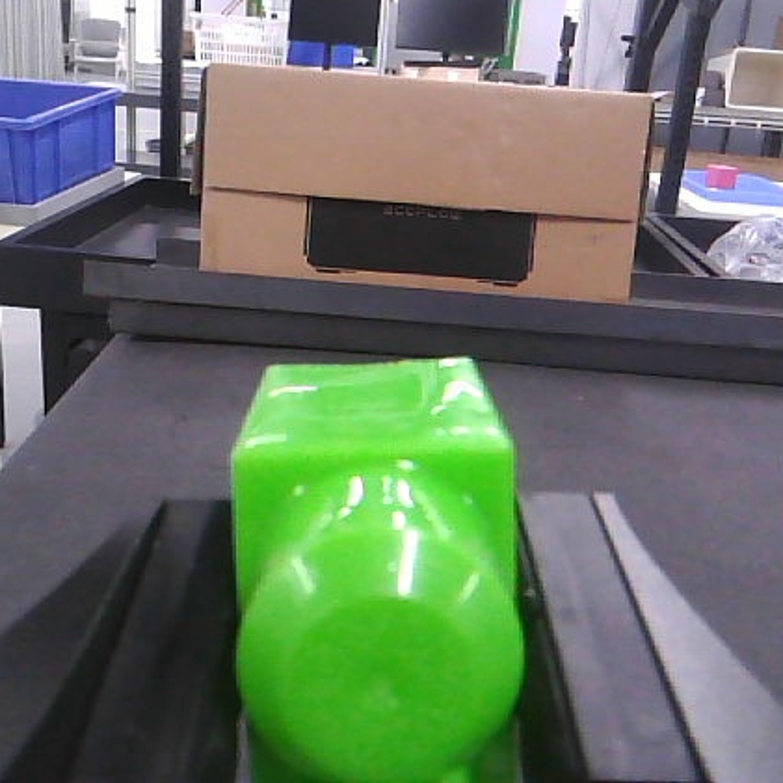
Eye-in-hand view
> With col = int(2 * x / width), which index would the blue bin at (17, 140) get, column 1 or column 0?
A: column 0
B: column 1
A: column 0
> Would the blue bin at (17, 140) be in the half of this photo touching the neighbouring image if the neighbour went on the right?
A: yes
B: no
B: no
